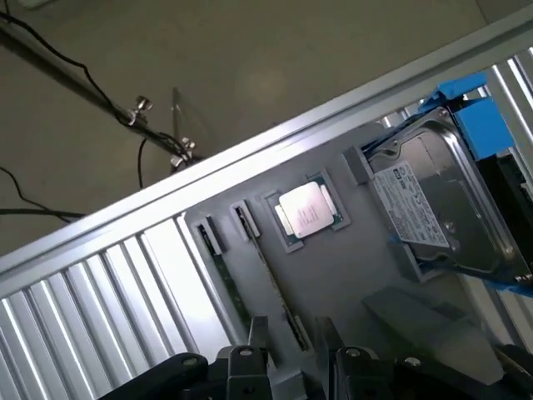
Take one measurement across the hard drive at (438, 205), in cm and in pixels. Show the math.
True span ≈ 9.9 cm
Endpoints: (400, 131), (473, 274)
Span in pixels = √((473 - 400)² + (274 - 131)²) = 161 px
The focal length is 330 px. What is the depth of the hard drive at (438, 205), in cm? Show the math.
Distance = focal length × true span / span in pixels = 330 × 9.9 / 161 = 20.3 cm
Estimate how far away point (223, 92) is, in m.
1.160
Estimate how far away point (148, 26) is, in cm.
118.8
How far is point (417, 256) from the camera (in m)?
0.264
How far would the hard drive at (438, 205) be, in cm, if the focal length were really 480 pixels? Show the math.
Distance = focal length × true span / span in pixels = 480 × 9.9 / 161 = 29.5 cm
